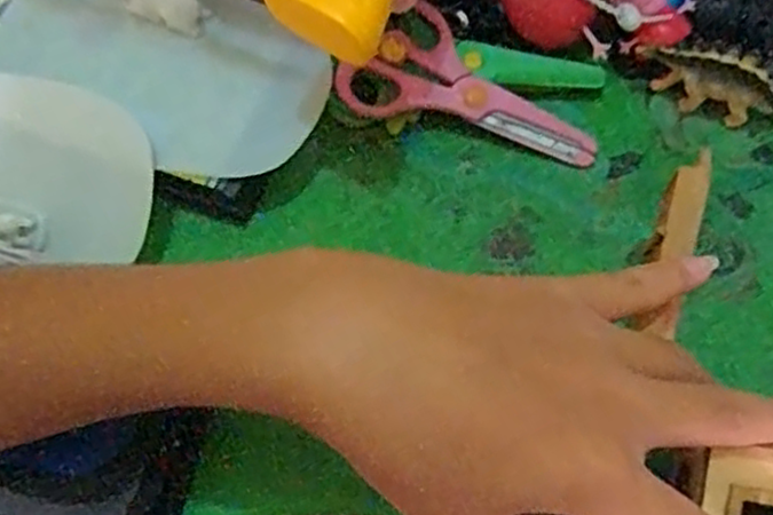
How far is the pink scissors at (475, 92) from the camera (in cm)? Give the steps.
Edges: (415, 11), (594, 161)
Physical size across the view ≈ 10.9 cm
Apparent size = √((594 − 415)² + (161 − 11)²) = 234 px
Focal length ≈ 800 px
Depth = focal length × physical size ÷ apparent size = 800 × 10.9 ÷ 234 = 37.3 cm
